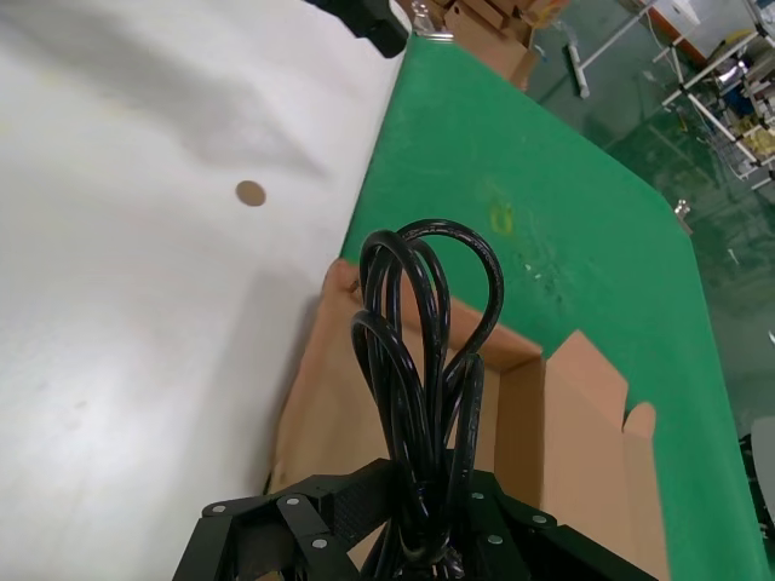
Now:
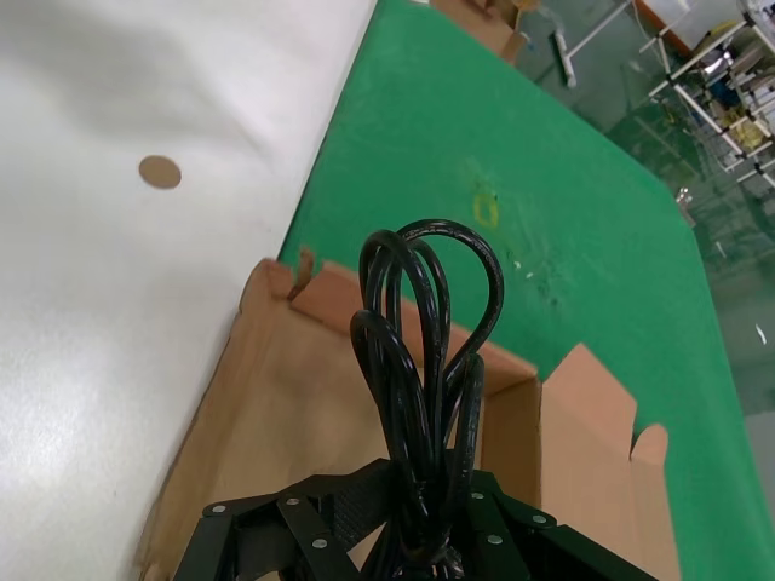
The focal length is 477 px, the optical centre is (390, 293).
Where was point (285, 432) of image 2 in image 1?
[349, 390]
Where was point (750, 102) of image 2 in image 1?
[764, 110]
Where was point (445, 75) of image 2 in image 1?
[466, 105]
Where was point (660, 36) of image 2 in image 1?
[674, 46]
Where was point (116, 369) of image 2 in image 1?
[230, 339]
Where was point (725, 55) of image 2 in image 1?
[740, 63]
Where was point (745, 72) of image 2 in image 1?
[759, 80]
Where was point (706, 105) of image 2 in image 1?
[720, 114]
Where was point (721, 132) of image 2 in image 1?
[734, 140]
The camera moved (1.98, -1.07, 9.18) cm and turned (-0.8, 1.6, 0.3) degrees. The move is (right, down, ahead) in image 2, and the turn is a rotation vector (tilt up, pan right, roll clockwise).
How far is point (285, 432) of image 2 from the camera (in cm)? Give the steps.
Match in image 1: (349, 390)
Lens distortion: small
Without the rotation = (349, 390) rotated by (0.8, -1.6, -0.3) degrees = (336, 384)
Shift in x = 336 − 285 = 51 px
Pixels from centre = 336 − 390 = -54 px
Depth = (focal length × move right − pixels from centre × move ahead) ÷ shift = (477 × 1.98 − (-54) × 9.18) ÷ 51 = (944.46 − (-495.72)) ÷ 51 = 1440.18 ÷ 51 = 28.2 cm
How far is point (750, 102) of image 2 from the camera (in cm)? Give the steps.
Match in image 1: (764, 110)
Lens distortion: small
Without the rotation = (764, 110) rotated by (0.8, -1.6, -0.3) degrees = (744, 104)
Shift in x = 744 − 750 = -6 px, too small to triangulate
Estimated depth ≈ 380.3 cm
